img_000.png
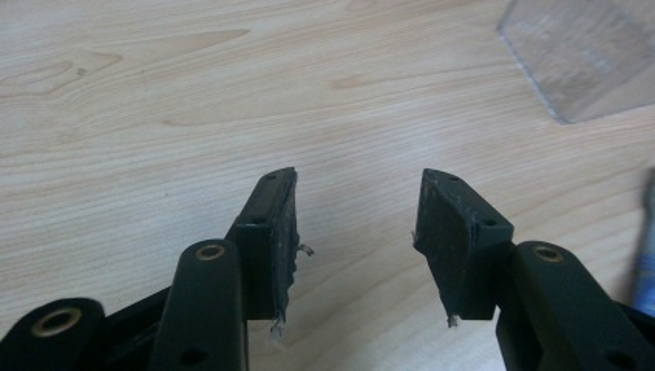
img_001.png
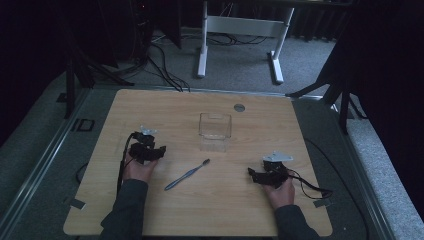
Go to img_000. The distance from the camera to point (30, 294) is 13 cm.
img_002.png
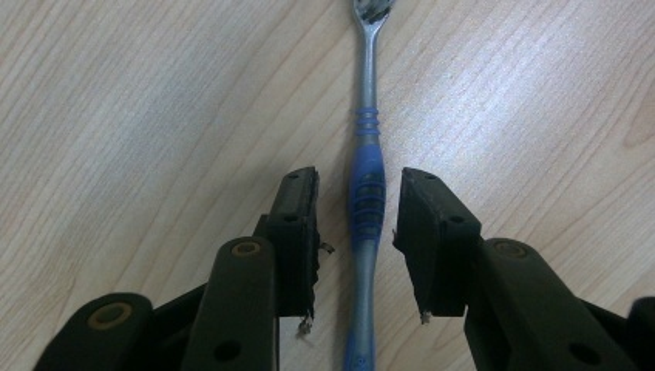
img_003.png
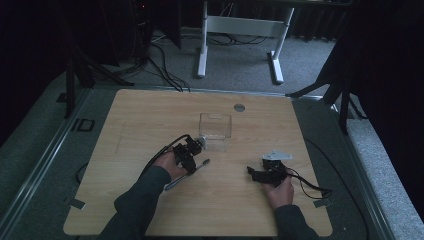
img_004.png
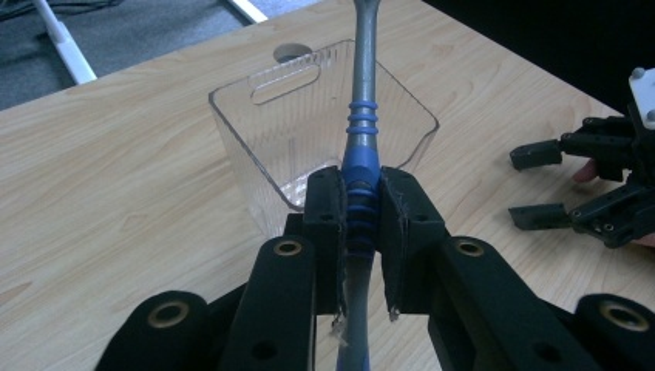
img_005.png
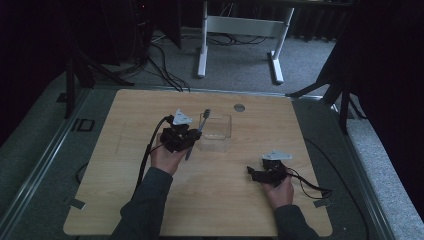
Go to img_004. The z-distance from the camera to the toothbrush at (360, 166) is 10 cm.
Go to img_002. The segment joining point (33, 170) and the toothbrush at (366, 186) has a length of 12 cm.
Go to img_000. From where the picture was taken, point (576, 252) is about 16 cm away.
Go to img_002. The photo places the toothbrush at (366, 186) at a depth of 11 cm.
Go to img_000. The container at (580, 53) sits 16 cm from the camera.
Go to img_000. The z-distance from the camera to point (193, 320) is 5 cm.
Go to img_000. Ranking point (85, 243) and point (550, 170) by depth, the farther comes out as point (550, 170).
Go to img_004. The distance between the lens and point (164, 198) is 28 cm.
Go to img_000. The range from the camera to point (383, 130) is 18 cm.
